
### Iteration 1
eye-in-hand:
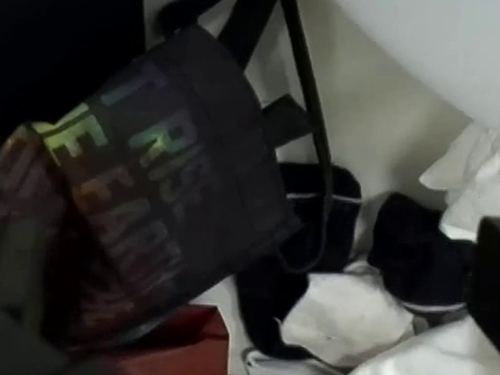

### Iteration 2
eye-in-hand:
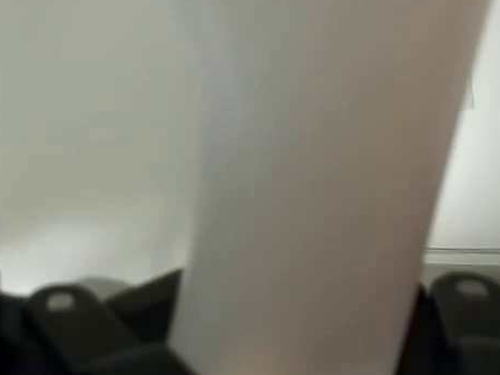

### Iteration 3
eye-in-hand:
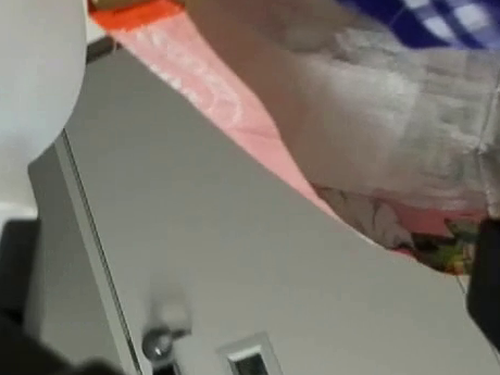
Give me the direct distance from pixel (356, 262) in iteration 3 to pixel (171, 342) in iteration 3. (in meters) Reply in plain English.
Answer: It's about 0.498 m.
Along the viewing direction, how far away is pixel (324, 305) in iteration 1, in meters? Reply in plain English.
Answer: I'd say 0.554 m.
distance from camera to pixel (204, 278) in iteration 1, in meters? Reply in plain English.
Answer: Close to 0.462 m.
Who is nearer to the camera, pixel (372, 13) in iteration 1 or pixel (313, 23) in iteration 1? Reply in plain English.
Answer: Going with pixel (372, 13) in iteration 1.
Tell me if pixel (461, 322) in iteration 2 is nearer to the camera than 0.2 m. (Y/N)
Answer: Y
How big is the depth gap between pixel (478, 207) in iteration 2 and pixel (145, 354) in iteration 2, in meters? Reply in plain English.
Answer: Pixel (478, 207) in iteration 2 sits 2.342 m further back.
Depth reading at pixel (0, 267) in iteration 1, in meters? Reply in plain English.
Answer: Somewhere near 0.132 m.
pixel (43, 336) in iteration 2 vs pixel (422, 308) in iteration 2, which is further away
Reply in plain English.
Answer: That's pixel (422, 308) in iteration 2.
